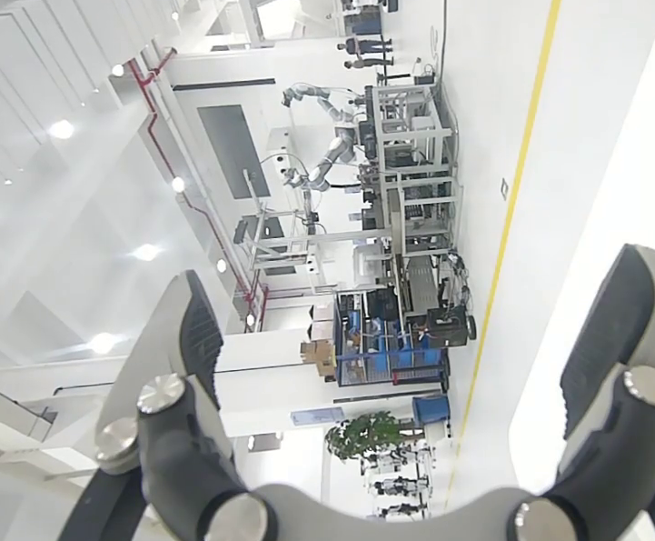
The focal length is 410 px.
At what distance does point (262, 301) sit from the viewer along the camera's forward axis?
7.619 metres

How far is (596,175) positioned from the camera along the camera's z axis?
4.910 feet

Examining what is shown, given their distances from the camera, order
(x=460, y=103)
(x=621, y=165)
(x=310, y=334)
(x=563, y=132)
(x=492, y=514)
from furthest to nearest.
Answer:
(x=310, y=334), (x=460, y=103), (x=563, y=132), (x=621, y=165), (x=492, y=514)

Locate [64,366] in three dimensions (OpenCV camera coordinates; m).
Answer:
(-2.989, 1.092, 5.434)

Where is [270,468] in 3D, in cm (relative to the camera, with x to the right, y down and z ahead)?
(-87.6, 334.5, 738.2)

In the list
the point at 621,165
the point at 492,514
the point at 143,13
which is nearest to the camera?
the point at 492,514

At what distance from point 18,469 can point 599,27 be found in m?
6.792

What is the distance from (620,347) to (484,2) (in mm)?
3378

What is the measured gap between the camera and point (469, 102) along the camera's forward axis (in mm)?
3312

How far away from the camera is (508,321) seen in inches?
113.78

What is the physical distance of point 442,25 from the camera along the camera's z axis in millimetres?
3868

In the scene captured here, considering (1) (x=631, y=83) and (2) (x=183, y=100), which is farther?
(2) (x=183, y=100)

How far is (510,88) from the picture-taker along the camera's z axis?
91.98 inches

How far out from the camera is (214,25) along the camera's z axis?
6.550m

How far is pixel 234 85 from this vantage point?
6336 millimetres

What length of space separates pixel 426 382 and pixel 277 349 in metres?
2.381

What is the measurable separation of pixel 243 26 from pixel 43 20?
321.2 centimetres

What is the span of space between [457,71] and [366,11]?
2.868 metres

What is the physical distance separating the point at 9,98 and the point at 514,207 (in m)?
4.140

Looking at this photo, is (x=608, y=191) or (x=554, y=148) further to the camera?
(x=554, y=148)

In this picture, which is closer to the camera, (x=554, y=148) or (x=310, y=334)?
(x=554, y=148)

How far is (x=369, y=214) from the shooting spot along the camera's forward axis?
4.671 metres

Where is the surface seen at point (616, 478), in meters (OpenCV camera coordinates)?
(0.046, 0.033, 0.060)
